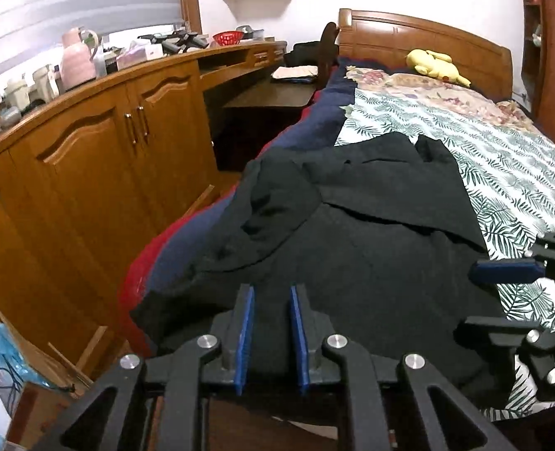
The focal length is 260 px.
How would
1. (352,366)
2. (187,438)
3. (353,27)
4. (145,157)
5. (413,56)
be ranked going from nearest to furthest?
(187,438) < (352,366) < (145,157) < (413,56) < (353,27)

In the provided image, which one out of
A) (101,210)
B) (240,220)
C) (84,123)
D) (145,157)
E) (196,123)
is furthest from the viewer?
(196,123)

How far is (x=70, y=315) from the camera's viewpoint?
462 millimetres

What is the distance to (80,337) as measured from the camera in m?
0.490

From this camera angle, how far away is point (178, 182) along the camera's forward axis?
34.09 inches

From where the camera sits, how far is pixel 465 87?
1.182m

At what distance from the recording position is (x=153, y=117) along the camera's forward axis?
67.0 centimetres

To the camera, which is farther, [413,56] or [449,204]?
[413,56]

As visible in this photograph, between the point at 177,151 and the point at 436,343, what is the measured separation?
0.901 metres

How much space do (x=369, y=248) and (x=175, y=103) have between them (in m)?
0.845

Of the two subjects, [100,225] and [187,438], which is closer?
[187,438]

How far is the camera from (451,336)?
0.106m

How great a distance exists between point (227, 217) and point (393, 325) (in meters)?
0.119

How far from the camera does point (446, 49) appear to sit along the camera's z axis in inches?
47.24

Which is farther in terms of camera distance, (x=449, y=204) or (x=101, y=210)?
(x=101, y=210)

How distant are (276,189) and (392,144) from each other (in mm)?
211

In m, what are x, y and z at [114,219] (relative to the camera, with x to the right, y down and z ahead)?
(-0.450, -0.016, 0.600)

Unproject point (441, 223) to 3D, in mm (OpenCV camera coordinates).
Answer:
(125, -2, 166)

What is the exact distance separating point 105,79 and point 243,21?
1.725 metres

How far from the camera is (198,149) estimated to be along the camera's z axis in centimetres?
94.9

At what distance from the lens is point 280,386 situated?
3.61 inches

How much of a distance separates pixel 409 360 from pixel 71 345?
0.766m

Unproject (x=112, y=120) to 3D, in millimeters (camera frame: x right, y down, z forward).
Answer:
(-430, -278, 524)
